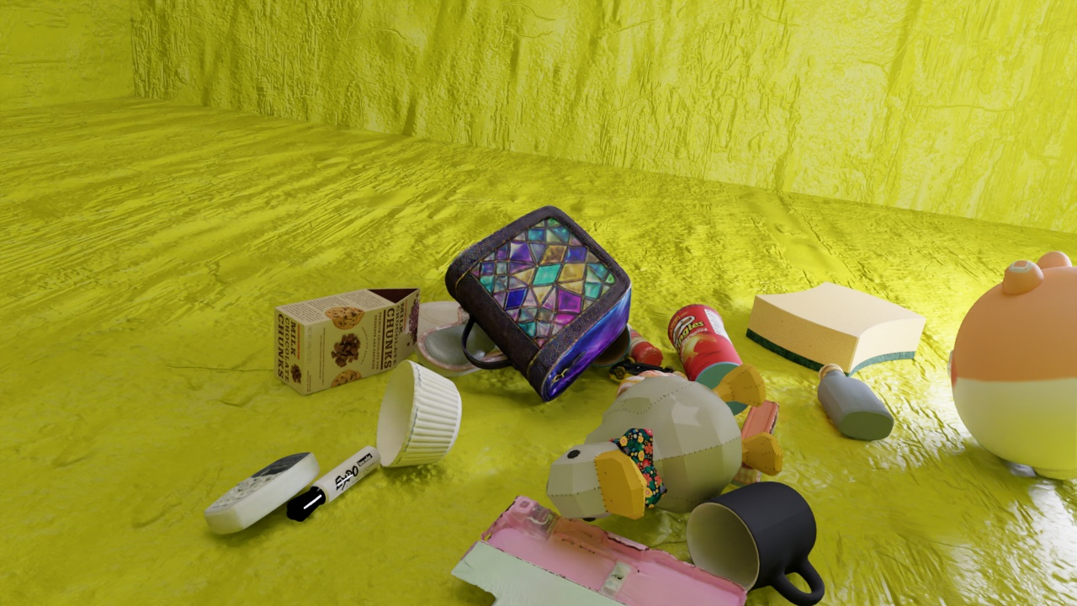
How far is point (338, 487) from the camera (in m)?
0.756
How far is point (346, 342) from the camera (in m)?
0.994
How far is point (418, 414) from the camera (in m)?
0.805
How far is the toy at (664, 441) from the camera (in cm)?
78.0
